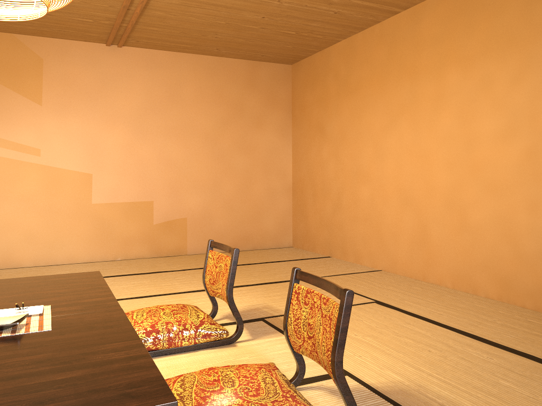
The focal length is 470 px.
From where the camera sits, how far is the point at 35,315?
1.99m

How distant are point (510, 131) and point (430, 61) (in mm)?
1057

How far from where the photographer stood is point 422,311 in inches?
130

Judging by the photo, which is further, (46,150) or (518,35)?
(46,150)

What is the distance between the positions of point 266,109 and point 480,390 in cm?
483

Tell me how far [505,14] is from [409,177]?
1.54 metres

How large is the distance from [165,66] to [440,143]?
3.39 m

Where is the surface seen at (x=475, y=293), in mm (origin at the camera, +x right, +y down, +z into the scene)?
(1637, 647, 3756)

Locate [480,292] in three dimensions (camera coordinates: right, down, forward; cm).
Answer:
(166, 63, 371)

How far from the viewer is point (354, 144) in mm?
5151

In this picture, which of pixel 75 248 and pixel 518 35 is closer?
pixel 518 35

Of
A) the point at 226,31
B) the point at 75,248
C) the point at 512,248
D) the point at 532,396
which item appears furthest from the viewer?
the point at 75,248

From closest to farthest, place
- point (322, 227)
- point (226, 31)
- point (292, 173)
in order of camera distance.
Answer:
point (226, 31) < point (322, 227) < point (292, 173)

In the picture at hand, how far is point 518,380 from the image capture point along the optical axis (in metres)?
2.15

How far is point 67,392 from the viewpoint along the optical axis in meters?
1.27

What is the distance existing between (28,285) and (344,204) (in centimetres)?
357

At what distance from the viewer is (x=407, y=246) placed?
14.6ft

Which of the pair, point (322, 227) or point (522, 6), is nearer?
point (522, 6)

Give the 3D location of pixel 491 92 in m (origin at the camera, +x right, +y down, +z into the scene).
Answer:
(1.67, -0.91, 3.55)

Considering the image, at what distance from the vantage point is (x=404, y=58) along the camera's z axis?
440cm

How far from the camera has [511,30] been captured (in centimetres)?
339

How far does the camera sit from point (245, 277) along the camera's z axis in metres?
4.52

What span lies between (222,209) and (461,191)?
3133 mm
